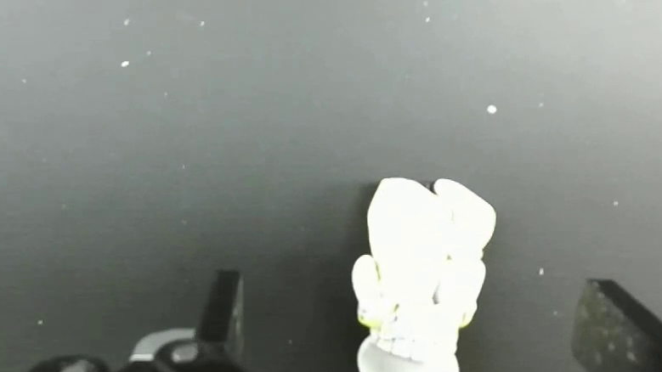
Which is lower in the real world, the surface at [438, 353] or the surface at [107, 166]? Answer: the surface at [107, 166]
